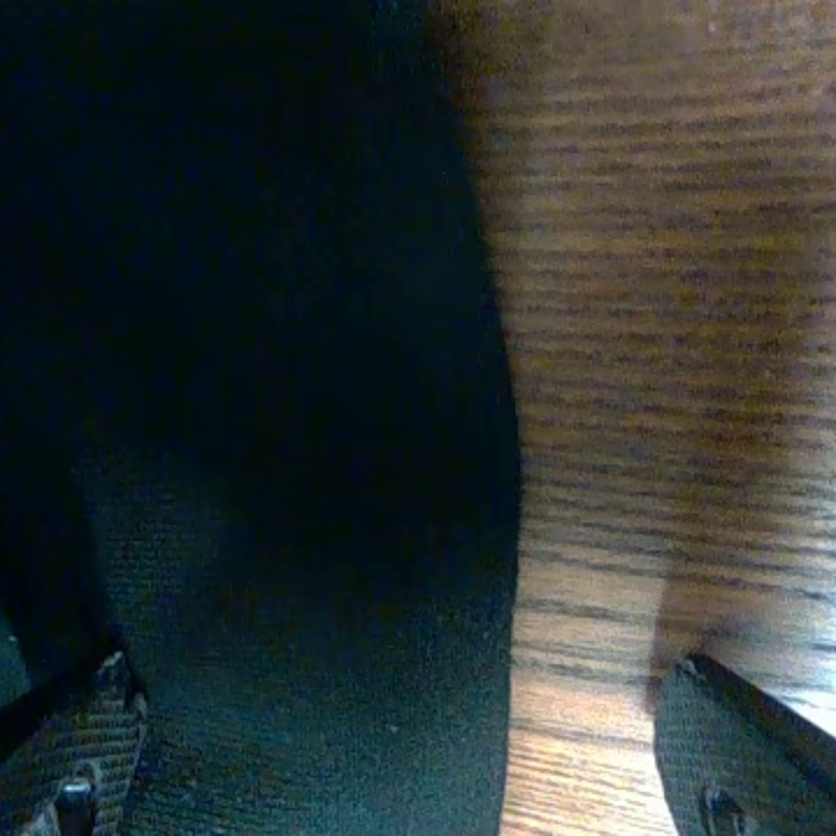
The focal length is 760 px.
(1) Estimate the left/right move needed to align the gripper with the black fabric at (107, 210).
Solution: 3.5 cm left to line up with the black fabric at (107, 210).
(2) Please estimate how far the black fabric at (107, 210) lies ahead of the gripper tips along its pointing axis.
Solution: The black fabric at (107, 210) is 2.2 cm ahead.
